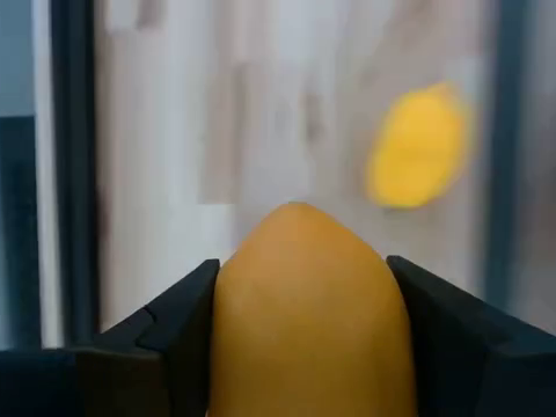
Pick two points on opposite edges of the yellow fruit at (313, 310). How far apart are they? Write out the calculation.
Physical size ≈ 4.4 cm
Endpoints: (214, 310), (405, 310)
Size in pixels = 405 − 214 = 191 px
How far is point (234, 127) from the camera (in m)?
0.244
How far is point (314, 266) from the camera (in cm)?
8.4
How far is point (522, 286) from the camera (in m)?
0.228
